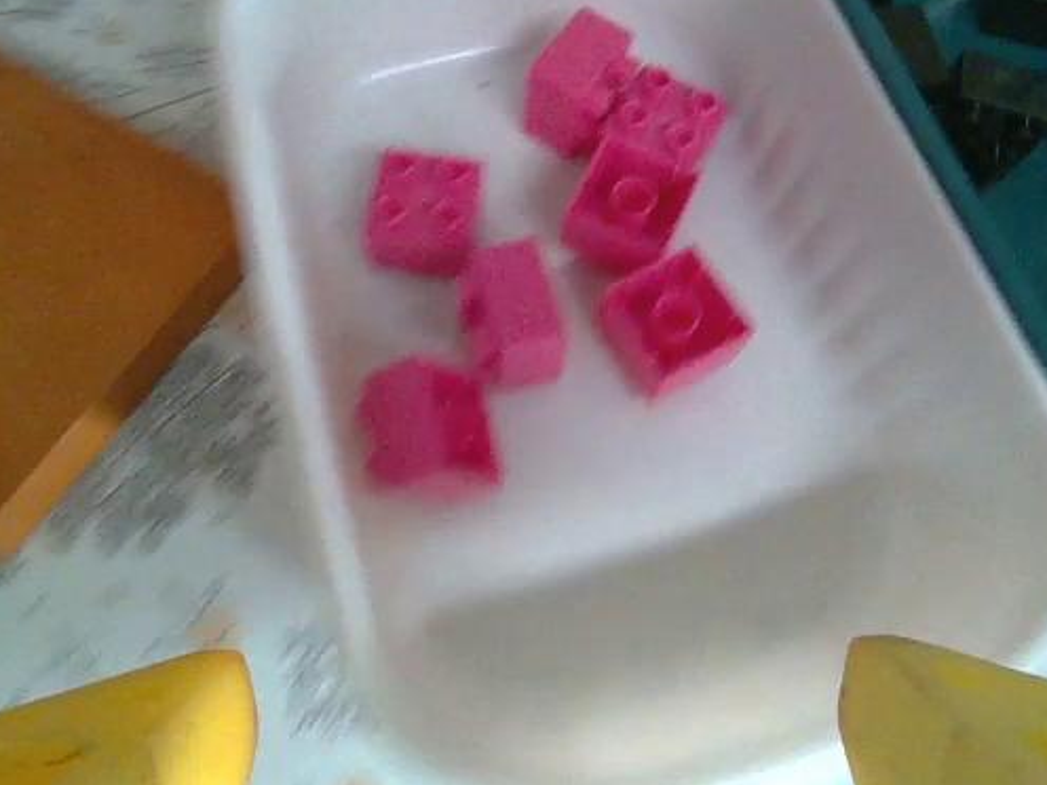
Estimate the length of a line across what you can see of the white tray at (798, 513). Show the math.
Actual size ≈ 15.9 cm
Opposite edges: (285, 408), (957, 224)
Apparent size = √((957 - 285)² + (408 - 224)²) = 697 px
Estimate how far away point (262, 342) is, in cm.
24.5
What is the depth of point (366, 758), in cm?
20.6
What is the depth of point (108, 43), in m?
0.283
